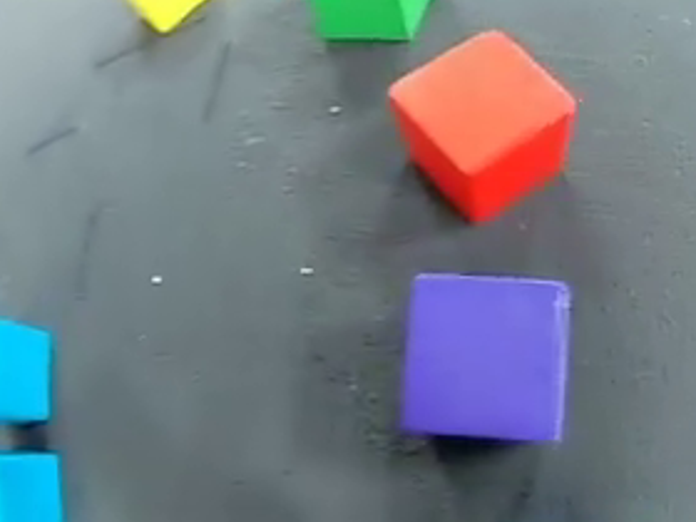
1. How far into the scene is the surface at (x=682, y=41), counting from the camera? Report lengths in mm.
roughly 135 mm
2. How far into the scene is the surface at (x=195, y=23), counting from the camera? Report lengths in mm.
roughly 193 mm
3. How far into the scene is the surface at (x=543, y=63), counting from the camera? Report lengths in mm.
roughly 143 mm
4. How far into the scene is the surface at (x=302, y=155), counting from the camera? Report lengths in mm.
roughly 153 mm
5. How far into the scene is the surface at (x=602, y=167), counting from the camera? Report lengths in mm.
roughly 127 mm
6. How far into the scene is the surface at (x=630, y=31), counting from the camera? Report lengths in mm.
roughly 140 mm
